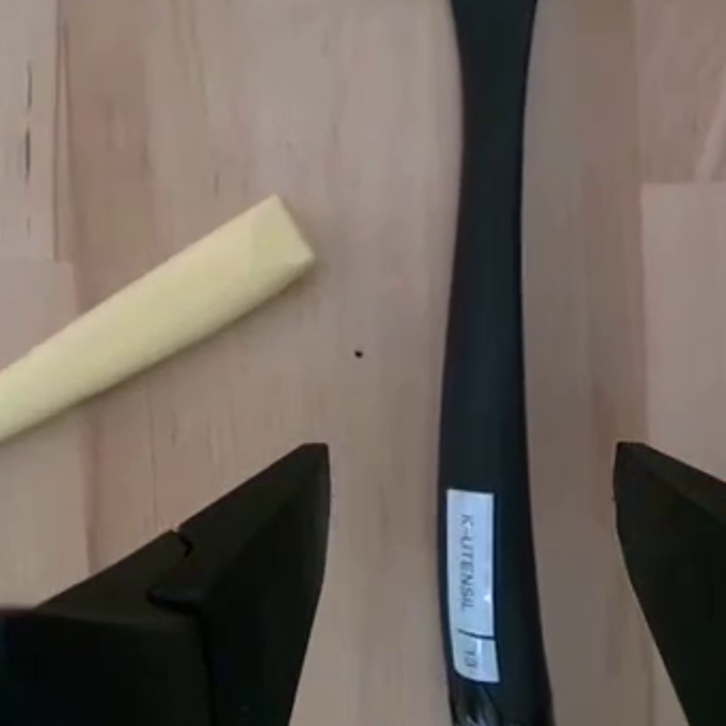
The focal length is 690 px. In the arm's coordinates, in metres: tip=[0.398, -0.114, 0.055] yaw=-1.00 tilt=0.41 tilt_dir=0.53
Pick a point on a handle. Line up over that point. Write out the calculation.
Handle: at (495, 335)
Spot straight below the gripper: (457, 460)
Gap right in the picture: about 0.009 m
Gap up in the picture: about 0.027 m
Picture right, in the arm's axes = (cos(yaw), sin(yaw)) = (cos(-1.00), sin(-1.00)) = (0.540, -0.841)
Picture up, in the arm's axes = (-sin(yaw), cos(yaw)) = (0.841, 0.540)
Move = gap right * picture right + gap up * picture up = 0.009 * (0.540, -0.841) + 0.027 * (0.841, 0.540) = (0.028, 0.007) m
Target = tip + move = (0.398, -0.114) + (0.028, 0.007) = (0.426, -0.107) m
Distance to move = sqrt(0.028^2 + 0.007^2) = 0.029 m
Lined up already (within 0.02 m)? 0.029 >= 0.02, so no
